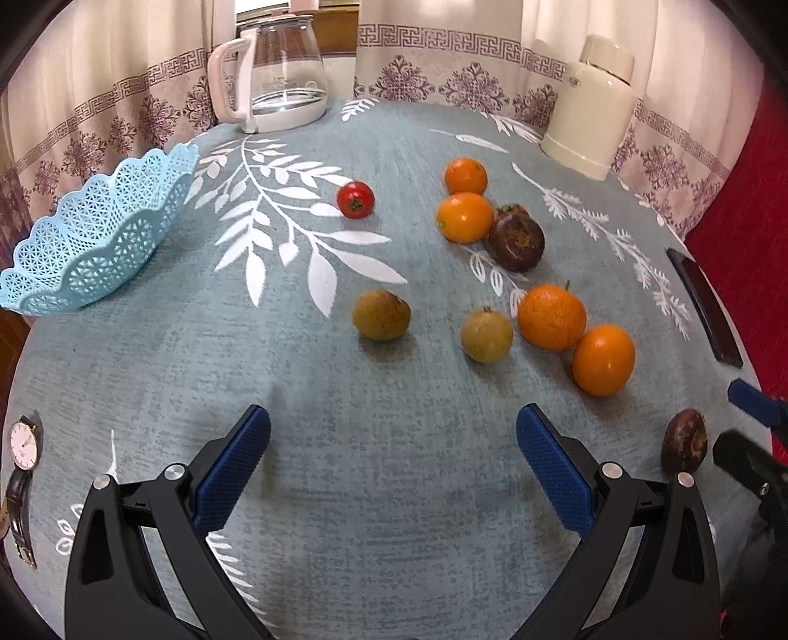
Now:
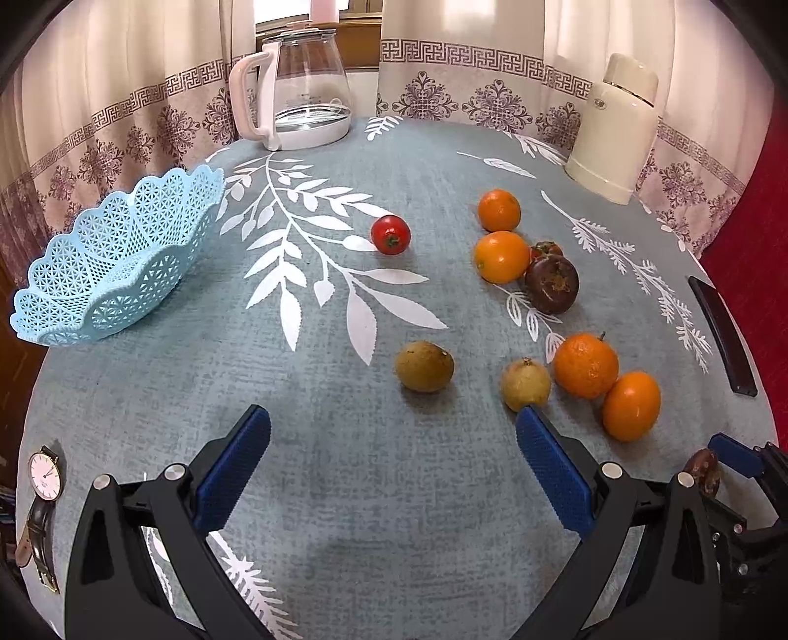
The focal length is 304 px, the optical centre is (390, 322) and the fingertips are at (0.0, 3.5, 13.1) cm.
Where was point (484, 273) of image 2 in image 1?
[447, 232]
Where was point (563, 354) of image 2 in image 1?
[526, 303]
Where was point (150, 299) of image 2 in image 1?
[125, 263]
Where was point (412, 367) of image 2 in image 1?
[366, 312]
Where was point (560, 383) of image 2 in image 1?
[525, 336]
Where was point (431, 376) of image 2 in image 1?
[386, 323]
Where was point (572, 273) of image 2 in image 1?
[537, 231]
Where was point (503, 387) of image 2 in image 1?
[463, 336]
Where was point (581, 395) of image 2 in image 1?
[549, 347]
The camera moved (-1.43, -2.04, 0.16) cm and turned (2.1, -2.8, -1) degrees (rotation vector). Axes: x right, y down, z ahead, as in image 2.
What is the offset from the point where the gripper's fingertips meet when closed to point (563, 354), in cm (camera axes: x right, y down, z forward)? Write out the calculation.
In image 1: (526, 303)
Lens distortion: too large to triangulate
Estimated depth: about 14.4 cm
Right of the camera: about 9.3 cm
Down from the camera: about 1.7 cm
Offset = (right, down, depth) - fingertips = (9.3, 1.7, 14.4) - (0.0, 3.5, 13.1) = (9.3, -1.8, 1.3) cm
If I closed now, would that point be between the fingertips? no
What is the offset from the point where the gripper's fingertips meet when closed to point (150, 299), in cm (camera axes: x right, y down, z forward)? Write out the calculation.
In image 1: (125, 263)
Lens distortion: too large to triangulate
Estimated depth: about 13.9 cm
Right of the camera: about -14.3 cm
Down from the camera: about -1.4 cm
Offset = (right, down, depth) - fingertips = (-14.3, -1.4, 13.9) - (0.0, 3.5, 13.1) = (-14.3, -4.9, 0.8) cm
If I closed now, would that point be between the fingertips? no
